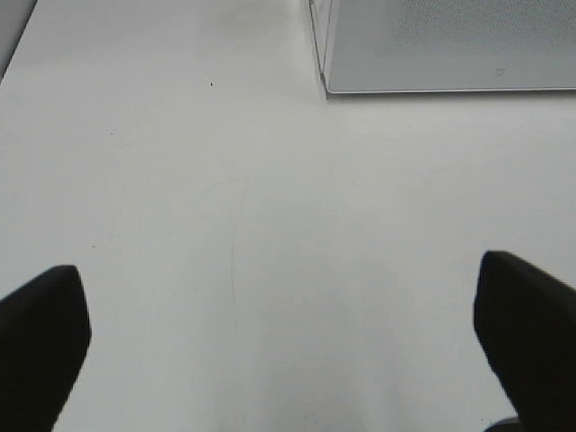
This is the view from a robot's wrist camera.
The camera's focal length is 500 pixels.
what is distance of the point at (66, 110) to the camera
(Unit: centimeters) 52.8 cm
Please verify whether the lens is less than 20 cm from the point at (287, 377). no
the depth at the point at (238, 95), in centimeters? 55.0 cm
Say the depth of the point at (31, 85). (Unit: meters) 0.549 m
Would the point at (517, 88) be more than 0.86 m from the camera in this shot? no
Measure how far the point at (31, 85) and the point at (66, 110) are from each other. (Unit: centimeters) 6.1 cm
